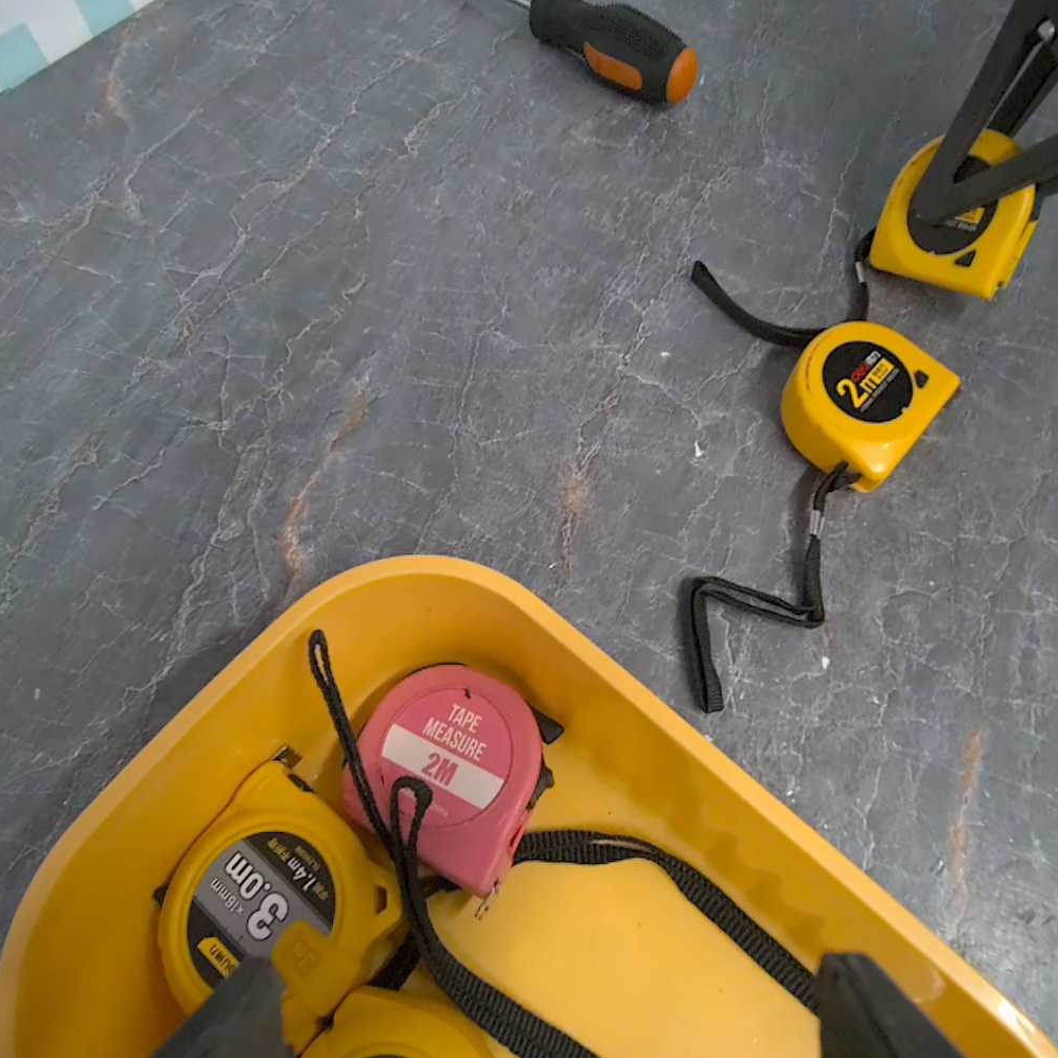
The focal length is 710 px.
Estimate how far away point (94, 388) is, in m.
0.302
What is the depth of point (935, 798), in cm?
24.0
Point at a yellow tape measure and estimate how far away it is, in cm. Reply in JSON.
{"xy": [280, 887], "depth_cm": 19.7}
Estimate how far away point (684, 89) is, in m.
0.359
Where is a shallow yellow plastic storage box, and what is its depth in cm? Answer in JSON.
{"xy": [591, 940], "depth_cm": 22.0}
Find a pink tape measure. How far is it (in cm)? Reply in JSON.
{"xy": [450, 728], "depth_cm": 22.3}
